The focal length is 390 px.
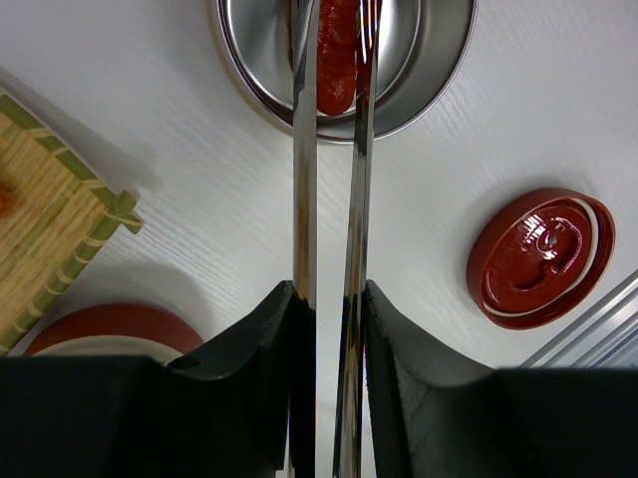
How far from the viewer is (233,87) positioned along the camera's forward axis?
8.06 inches

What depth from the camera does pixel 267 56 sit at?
196 millimetres

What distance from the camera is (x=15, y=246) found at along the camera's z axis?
0.670 ft

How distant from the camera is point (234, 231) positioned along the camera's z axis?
24.0 cm

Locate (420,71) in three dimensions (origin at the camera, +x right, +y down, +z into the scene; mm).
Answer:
(51, -90, 207)

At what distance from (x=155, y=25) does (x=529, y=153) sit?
0.798 ft

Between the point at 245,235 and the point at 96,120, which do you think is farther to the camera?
the point at 245,235

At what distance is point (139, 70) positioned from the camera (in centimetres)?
19.1

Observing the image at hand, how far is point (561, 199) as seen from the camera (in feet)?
0.909

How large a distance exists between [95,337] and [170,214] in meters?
0.076

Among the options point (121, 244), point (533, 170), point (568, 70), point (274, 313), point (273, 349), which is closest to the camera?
point (273, 349)

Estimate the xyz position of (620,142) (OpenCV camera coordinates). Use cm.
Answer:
(21.9, -7.1, 28.4)

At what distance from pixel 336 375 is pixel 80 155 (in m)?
0.234

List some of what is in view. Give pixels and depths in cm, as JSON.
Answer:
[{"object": "round steel lunch-box bowl", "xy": [429, 91], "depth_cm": 20.3}]

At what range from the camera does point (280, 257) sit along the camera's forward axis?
0.255m

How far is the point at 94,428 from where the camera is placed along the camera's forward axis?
31 mm

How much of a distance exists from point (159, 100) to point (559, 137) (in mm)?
258

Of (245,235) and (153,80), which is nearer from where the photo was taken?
(153,80)
